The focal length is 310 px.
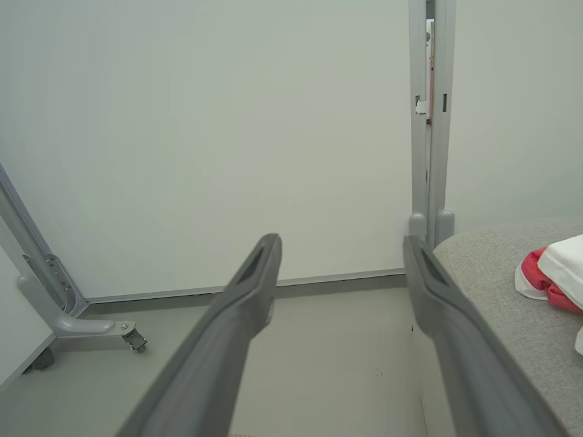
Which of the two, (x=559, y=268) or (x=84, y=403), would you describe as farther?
(x=84, y=403)

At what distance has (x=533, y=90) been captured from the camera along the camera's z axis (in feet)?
1.77

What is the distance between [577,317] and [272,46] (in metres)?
0.61

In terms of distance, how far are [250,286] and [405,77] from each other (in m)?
0.61

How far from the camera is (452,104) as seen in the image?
0.58 metres

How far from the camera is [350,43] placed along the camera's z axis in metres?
0.56

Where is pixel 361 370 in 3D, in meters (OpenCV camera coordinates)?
(0.146, 0.317, 0.618)

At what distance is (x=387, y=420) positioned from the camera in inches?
20.43

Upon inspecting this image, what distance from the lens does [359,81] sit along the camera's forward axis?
0.59 meters

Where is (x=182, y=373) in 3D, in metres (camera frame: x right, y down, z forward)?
(-0.022, 0.031, 0.064)

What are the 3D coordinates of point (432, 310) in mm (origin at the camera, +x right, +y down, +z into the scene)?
(37, 24, 76)

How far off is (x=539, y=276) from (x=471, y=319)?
26.9cm

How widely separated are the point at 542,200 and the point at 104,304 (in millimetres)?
1217

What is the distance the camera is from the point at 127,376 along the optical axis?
0.76m

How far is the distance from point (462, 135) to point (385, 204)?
0.22 m

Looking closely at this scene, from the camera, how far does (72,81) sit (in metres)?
0.66

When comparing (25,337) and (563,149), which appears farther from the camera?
(25,337)

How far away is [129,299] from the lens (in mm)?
923

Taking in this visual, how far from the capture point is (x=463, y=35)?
0.52m

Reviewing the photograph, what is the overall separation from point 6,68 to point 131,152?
0.950 feet

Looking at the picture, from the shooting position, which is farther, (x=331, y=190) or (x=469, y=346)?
(x=331, y=190)

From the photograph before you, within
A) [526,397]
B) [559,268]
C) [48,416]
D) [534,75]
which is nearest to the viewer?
[526,397]

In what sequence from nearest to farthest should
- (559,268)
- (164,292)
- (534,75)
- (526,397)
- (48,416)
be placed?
(526,397) → (559,268) → (534,75) → (48,416) → (164,292)
